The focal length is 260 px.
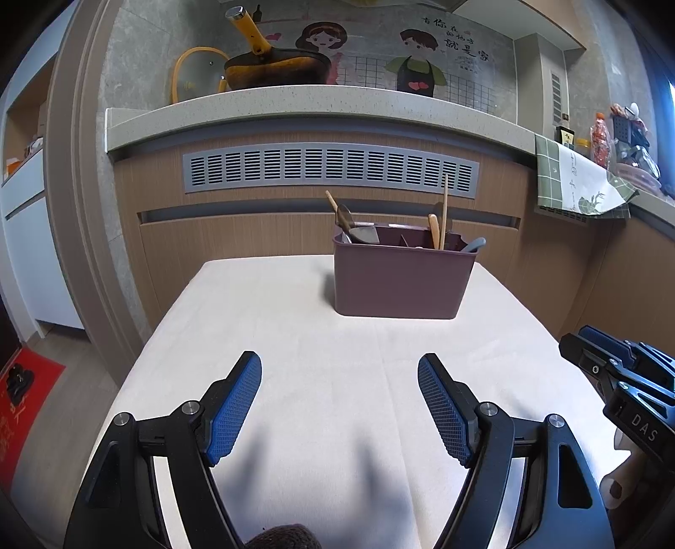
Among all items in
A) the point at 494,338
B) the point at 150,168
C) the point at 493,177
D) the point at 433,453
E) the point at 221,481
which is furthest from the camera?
the point at 493,177

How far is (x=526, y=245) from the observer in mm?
527

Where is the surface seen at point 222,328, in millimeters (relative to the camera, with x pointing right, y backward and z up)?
(-152, -314, -56)

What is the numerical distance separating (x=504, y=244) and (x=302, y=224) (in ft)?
1.536

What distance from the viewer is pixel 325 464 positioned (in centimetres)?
17.1

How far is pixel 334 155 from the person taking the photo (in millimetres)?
423

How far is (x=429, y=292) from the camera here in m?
0.324

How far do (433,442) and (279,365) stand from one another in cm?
17.5

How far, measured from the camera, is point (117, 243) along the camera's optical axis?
0.425 m

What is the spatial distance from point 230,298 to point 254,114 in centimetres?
31.0

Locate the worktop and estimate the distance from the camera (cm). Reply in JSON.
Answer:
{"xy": [295, 359], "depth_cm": 27.5}

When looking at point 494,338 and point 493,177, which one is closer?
point 494,338

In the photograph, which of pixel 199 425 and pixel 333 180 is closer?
pixel 199 425

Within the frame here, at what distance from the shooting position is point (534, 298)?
0.611 meters

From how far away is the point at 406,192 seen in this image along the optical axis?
0.463 meters

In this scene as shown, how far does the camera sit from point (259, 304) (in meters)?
0.365

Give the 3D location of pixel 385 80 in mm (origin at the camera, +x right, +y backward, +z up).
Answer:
(184, -771, 804)

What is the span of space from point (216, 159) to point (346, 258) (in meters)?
0.327
